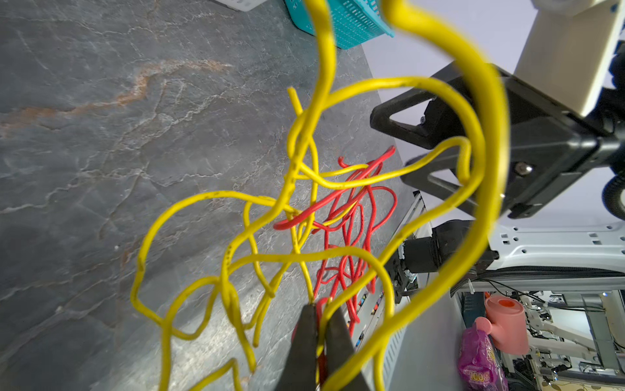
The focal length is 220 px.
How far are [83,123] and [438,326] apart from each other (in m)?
0.664

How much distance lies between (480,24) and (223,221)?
0.720m

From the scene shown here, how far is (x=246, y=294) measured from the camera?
188 millimetres

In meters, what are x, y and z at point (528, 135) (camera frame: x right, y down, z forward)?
(0.113, -0.029, 0.117)

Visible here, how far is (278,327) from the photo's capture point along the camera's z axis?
0.203 m

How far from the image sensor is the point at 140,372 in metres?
0.128

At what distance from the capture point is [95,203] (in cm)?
13.1

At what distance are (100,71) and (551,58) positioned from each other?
0.291 meters

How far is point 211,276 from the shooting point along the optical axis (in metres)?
0.170

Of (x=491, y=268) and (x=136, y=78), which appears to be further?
(x=491, y=268)

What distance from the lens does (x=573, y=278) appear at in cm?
53.0

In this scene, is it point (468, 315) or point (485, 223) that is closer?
point (485, 223)

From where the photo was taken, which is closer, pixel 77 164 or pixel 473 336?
pixel 77 164

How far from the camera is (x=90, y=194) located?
13.1cm

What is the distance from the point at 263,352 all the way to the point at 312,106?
0.200 m

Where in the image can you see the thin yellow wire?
(497, 142)

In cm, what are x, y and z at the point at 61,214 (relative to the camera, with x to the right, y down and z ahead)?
(-14.0, 1.1, 12.0)

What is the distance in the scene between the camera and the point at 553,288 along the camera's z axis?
1.827 feet
